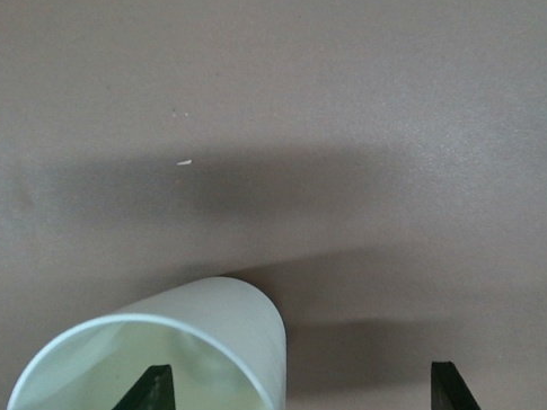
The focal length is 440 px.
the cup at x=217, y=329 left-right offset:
2.1 cm left
